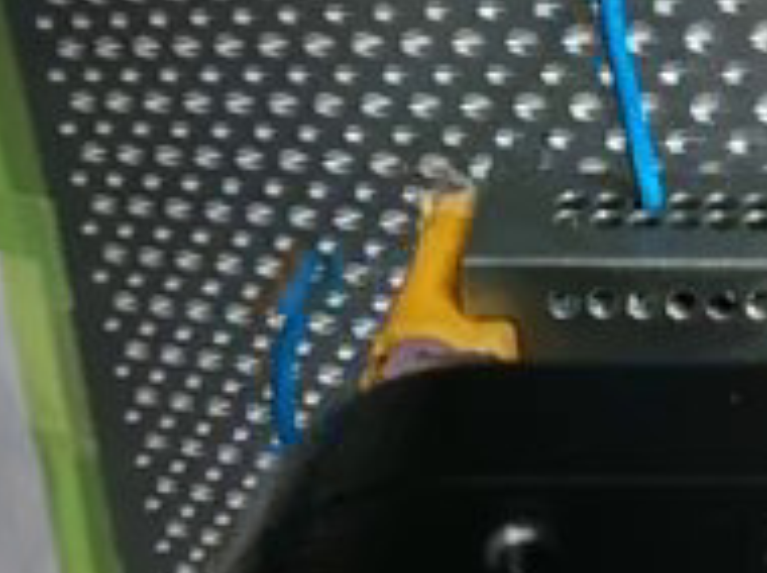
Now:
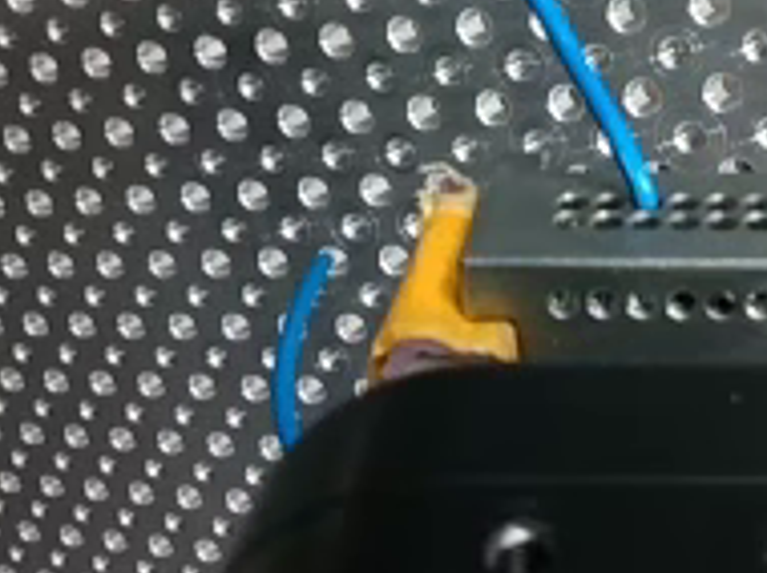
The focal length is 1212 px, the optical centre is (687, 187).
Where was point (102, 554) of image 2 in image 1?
out of view
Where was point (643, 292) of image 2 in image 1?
moved
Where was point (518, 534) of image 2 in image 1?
on the gripper
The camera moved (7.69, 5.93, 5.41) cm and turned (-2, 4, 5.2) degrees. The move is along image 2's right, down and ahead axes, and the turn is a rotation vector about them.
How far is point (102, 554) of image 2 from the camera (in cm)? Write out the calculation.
Same point in image 1: out of view, so can't triangulate
Estimated depth ≈ 40.9 cm
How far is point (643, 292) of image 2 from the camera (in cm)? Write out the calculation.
Same point in image 1: it moved, so can't triangulate
Estimated depth ≈ 11.8 cm
